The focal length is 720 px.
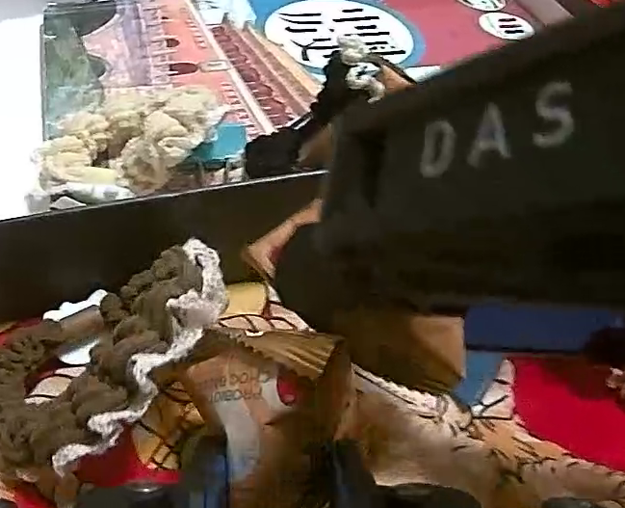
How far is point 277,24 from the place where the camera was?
353mm

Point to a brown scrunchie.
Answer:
[85,382]

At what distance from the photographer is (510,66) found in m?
0.067

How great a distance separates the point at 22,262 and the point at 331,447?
0.115m

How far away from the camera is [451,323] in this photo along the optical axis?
15.7cm

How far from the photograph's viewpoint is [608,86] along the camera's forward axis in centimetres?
5.7

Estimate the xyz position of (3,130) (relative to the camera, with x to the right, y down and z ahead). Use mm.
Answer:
(-129, -53, 280)

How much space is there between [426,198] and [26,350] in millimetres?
145

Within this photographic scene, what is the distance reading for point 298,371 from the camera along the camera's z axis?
0.138 m

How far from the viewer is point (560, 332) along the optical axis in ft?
0.488

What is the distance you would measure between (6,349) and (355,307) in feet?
0.337

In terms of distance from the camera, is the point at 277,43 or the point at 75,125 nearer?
the point at 75,125

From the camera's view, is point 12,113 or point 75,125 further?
point 12,113

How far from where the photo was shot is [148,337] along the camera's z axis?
0.492 ft

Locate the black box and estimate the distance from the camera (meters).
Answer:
(56, 266), 0.204 meters

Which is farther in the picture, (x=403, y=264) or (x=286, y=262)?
(x=286, y=262)

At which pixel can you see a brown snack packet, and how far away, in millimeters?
(277, 430), 138 millimeters

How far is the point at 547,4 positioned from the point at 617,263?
0.357 m

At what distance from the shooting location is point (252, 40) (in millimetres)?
337

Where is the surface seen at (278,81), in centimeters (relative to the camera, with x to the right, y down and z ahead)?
(-1.5, -7.7, 31.5)
